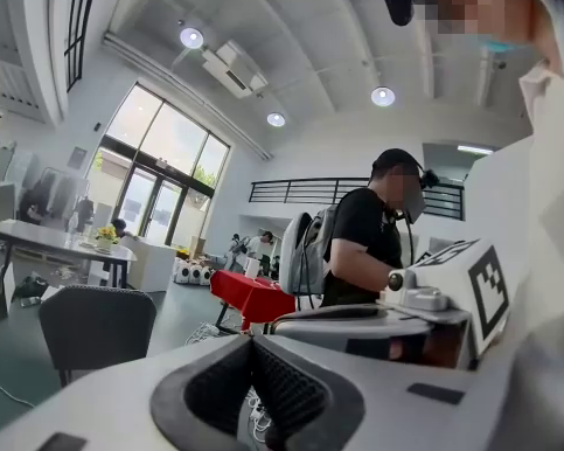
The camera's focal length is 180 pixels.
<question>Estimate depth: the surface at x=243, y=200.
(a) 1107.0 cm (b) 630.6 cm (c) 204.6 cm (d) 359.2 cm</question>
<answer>(b) 630.6 cm</answer>
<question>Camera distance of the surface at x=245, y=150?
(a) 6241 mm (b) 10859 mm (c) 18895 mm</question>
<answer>(a) 6241 mm</answer>
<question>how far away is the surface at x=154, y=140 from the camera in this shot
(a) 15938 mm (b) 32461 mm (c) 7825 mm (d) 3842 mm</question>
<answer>(d) 3842 mm</answer>
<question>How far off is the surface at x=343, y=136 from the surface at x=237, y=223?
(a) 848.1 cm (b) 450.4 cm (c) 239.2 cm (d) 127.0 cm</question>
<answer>(b) 450.4 cm</answer>
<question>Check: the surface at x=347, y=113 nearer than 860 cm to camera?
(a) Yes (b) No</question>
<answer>(a) Yes</answer>
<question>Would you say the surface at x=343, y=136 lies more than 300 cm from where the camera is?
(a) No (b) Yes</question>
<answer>(b) Yes</answer>
